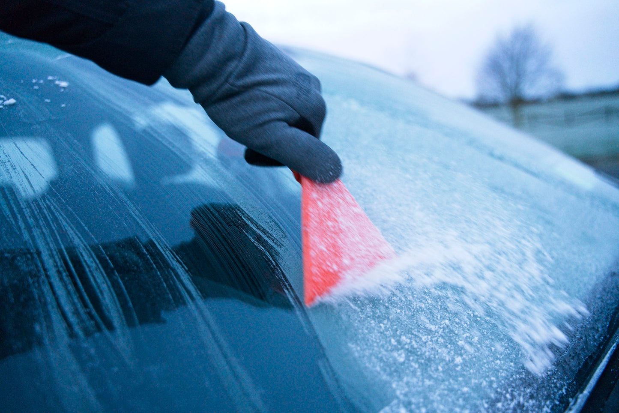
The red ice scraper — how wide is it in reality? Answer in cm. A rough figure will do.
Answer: 9 centimetres.
